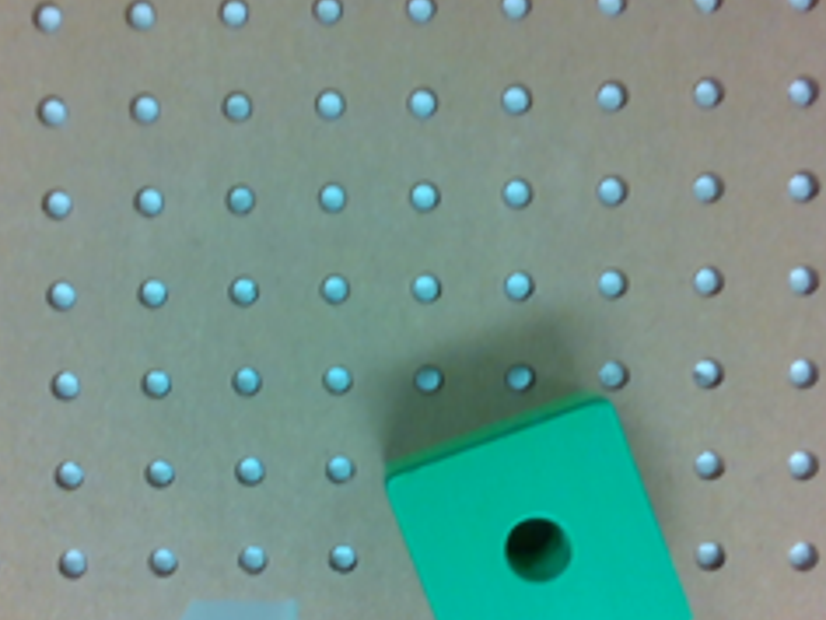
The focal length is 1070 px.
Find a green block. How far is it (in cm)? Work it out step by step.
Pixel: (530, 534)
Edges: (425, 585), (648, 502)
Span in the image = sqrt((648 - 425)**2 + (585 - 502)**2) = 238 px
True span ~ 5.9 cm
Distance from the camera = focal length * true span / span in the image = 1070 * 5.9 / 238 = 26.5 cm
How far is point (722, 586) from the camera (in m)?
0.297
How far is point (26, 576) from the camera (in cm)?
30.2
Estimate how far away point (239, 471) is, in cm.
29.9
